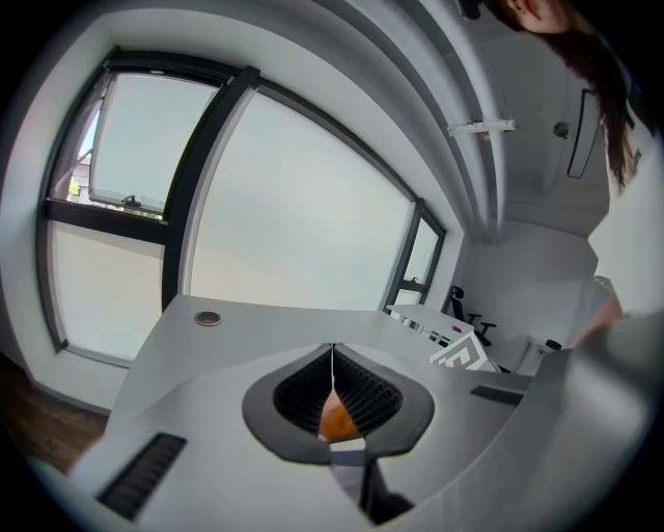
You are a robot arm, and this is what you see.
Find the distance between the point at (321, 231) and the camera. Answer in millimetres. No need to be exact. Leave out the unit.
950
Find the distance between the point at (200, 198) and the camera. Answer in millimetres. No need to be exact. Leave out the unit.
544
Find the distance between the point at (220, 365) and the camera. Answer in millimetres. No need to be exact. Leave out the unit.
207
